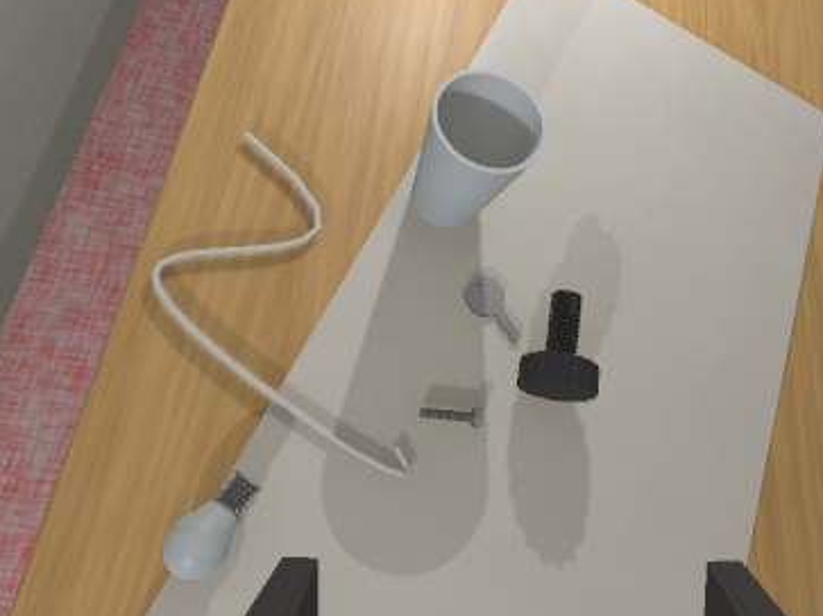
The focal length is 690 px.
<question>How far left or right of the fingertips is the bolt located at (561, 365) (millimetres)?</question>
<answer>40 millimetres to the right to line up with the bolt located at (561, 365).</answer>
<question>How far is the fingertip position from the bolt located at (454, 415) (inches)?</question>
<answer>roughly 10.2 inches</answer>
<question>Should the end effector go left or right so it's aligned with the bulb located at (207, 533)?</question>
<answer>The answer is left.</answer>
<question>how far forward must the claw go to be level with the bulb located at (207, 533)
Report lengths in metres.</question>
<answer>Looks like 0.173 metres.</answer>
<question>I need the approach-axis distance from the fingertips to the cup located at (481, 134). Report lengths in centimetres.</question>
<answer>I'd say 30.2 centimetres.</answer>
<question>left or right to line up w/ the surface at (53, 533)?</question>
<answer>It's left for the surface at (53, 533).</answer>
